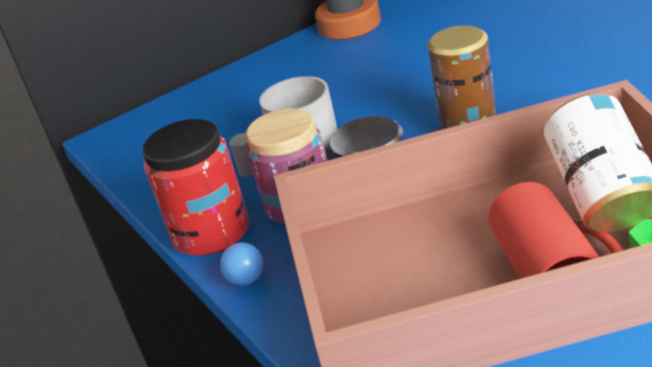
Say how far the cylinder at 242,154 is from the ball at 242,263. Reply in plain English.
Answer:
The real-world distance between the cylinder at 242,154 and the ball at 242,263 is approximately 8.3 inches.
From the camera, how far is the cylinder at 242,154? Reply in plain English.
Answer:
Along the camera's viewing axis, the cylinder at 242,154 is 41.4 inches out.
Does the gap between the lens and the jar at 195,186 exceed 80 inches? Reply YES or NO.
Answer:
NO.
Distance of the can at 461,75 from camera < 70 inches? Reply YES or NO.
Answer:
YES.
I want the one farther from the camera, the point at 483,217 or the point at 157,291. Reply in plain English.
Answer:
Out of the point at 483,217 and the point at 157,291, the one further from the camera is the point at 157,291.
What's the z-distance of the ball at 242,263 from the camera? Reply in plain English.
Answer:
The range from the camera to the ball at 242,263 is 34.4 inches.
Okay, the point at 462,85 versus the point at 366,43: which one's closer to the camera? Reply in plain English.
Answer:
Between the point at 462,85 and the point at 366,43, the lens is nearest to the point at 462,85.
